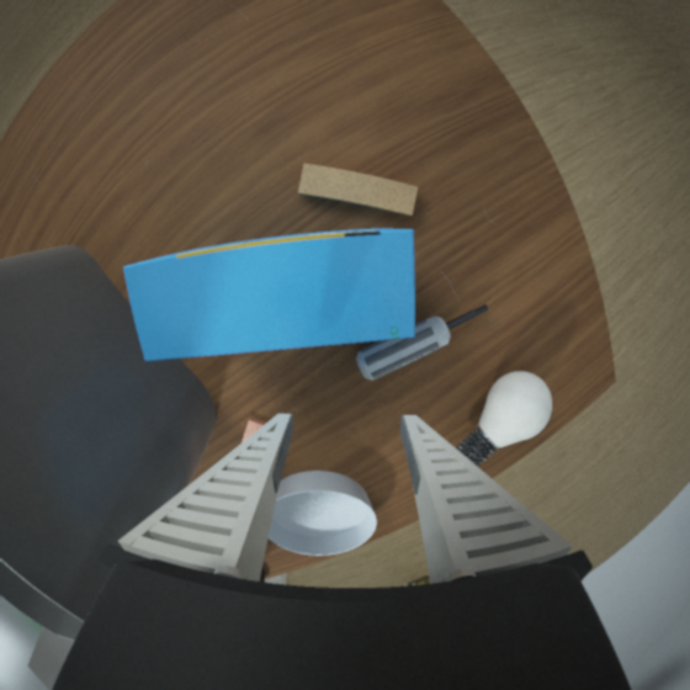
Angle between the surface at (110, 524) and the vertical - 0 deg
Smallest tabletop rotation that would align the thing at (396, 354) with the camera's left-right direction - 26 deg
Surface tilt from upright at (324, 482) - 9 deg
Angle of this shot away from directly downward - 22 deg
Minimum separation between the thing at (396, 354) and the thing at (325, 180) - 6.4 centimetres
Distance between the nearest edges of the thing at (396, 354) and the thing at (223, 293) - 2.4 centimetres
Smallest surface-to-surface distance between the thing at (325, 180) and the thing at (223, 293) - 1.2 centimetres
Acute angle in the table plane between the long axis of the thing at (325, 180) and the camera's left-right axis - 11 deg
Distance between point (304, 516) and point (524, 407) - 20.9 centimetres
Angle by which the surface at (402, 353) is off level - 8 deg
